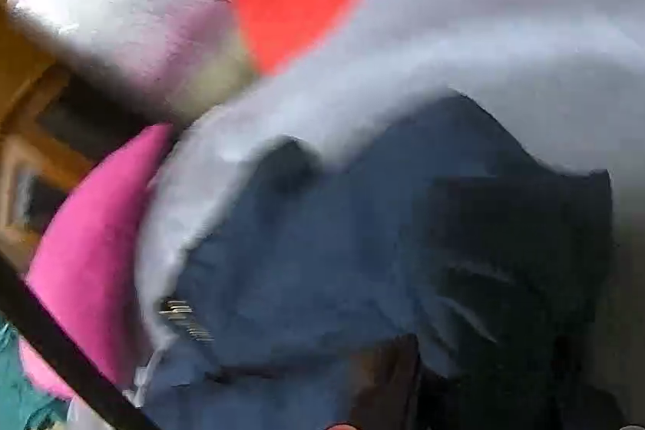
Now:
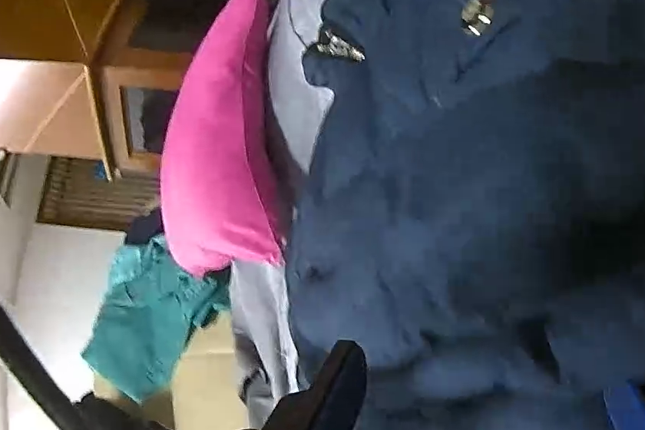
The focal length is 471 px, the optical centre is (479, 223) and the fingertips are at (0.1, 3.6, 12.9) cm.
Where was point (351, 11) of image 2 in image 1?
[203, 288]
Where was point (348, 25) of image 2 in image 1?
[199, 304]
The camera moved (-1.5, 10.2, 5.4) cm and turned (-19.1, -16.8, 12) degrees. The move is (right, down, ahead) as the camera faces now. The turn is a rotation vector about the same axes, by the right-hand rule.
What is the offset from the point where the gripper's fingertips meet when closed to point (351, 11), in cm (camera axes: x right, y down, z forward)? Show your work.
In image 1: (203, 288)
Lens distortion: too large to triangulate
Depth ≈ 25.1 cm
Right of the camera ≈ -7.6 cm
Down from the camera ≈ -12.6 cm
Offset = (right, down, depth) - fingertips = (-7.6, -12.6, 25.1) - (0.1, 3.6, 12.9) = (-7.7, -16.2, 12.2) cm
Between the fingers? no
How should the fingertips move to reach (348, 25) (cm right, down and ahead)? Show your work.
In image 1: (199, 304)
Lens distortion: too large to triangulate
Depth ≈ 25.5 cm
Right of the camera ≈ -7.8 cm
Down from the camera ≈ -11.8 cm
Offset = (right, down, depth) - fingertips = (-7.8, -11.8, 25.5) - (0.1, 3.6, 12.9) = (-7.9, -15.4, 12.6) cm
Between the fingers? no
